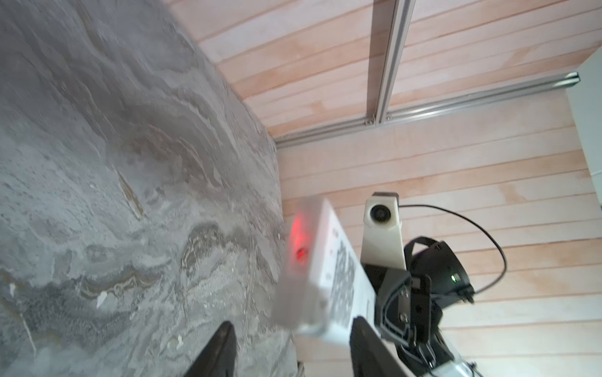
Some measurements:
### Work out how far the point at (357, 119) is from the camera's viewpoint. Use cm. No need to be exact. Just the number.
86

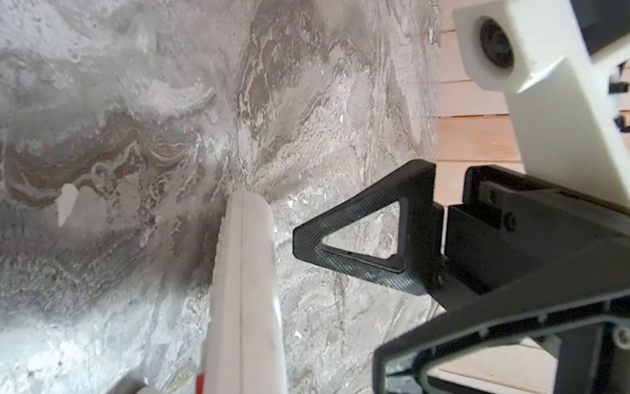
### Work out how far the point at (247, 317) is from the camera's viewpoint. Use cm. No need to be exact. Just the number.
10

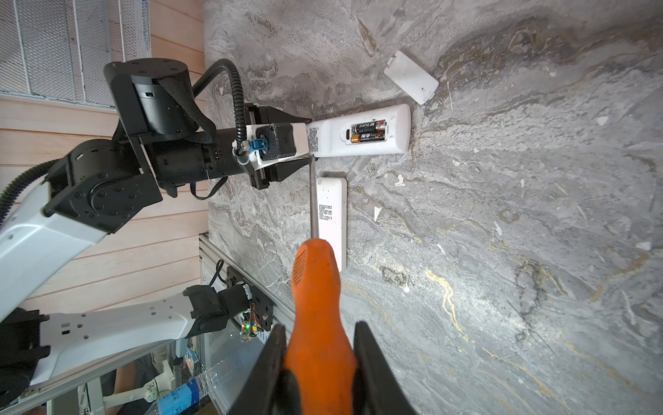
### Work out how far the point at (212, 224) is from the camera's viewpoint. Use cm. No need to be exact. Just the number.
68

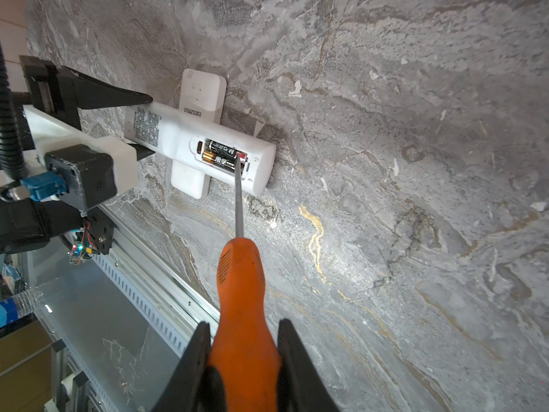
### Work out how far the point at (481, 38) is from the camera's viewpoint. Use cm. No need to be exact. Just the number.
16

